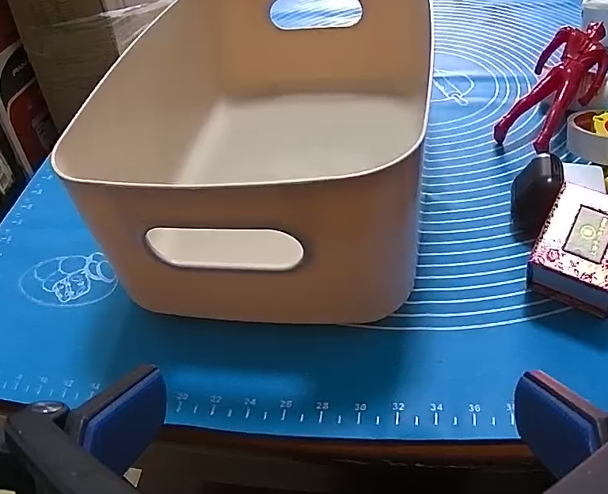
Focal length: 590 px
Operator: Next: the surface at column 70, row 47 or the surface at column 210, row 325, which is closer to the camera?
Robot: the surface at column 210, row 325
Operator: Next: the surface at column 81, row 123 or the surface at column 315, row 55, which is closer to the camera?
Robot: the surface at column 81, row 123
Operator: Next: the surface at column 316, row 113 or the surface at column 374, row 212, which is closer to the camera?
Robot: the surface at column 374, row 212
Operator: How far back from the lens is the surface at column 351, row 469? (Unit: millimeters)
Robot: 294mm
